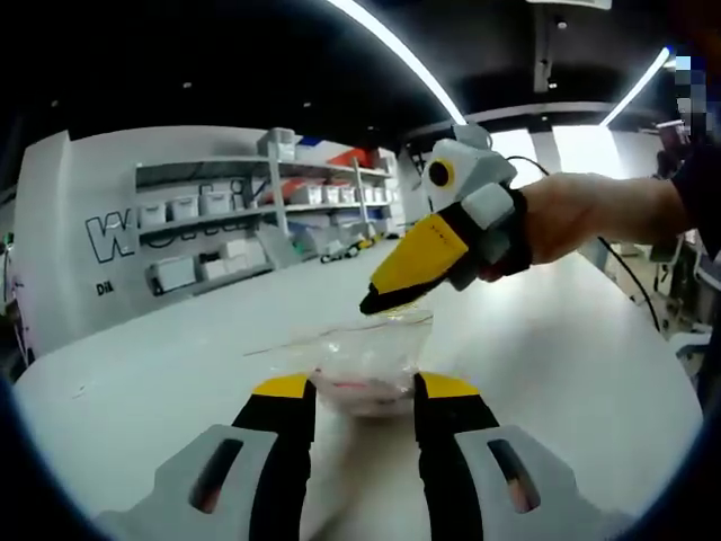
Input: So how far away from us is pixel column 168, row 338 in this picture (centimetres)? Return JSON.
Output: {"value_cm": 34.9}
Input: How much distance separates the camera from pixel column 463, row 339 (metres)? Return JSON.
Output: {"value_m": 0.225}
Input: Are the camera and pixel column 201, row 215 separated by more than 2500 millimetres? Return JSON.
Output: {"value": false}
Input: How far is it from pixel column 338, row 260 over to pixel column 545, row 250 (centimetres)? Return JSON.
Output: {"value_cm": 91.3}
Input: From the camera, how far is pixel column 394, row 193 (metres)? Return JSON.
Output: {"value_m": 4.783}
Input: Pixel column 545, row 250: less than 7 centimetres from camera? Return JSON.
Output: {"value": false}
